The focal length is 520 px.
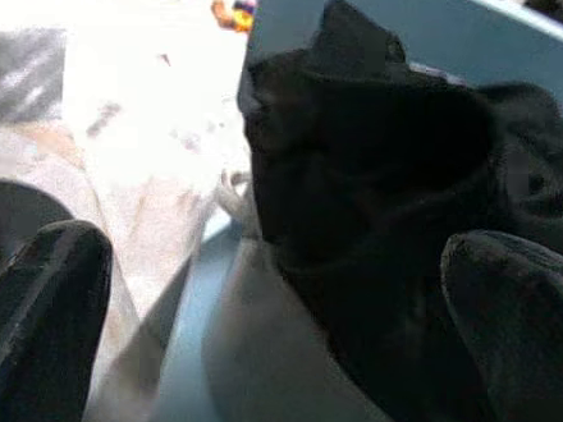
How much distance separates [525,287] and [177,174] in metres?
0.941

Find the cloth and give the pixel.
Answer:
(408, 229)

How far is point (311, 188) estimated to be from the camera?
0.259 meters

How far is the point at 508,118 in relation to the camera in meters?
0.436

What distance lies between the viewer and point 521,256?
85 millimetres

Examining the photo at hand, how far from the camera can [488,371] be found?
91mm

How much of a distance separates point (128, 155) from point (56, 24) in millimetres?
354

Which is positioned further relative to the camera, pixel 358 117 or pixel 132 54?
pixel 132 54

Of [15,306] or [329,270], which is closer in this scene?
[15,306]

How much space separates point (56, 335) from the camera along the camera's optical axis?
6.9 cm

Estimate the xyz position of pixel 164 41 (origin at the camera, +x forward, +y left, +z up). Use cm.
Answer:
(115.8, 26.8, 38.3)

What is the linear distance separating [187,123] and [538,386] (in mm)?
1033

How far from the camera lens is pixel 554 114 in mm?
432

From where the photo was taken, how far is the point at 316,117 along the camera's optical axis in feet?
0.848

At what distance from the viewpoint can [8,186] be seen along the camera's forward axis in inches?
32.45

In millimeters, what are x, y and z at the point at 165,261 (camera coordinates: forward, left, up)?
(887, 203, -89)

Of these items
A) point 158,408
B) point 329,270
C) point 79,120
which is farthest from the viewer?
point 79,120

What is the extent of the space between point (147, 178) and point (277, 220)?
73.8cm
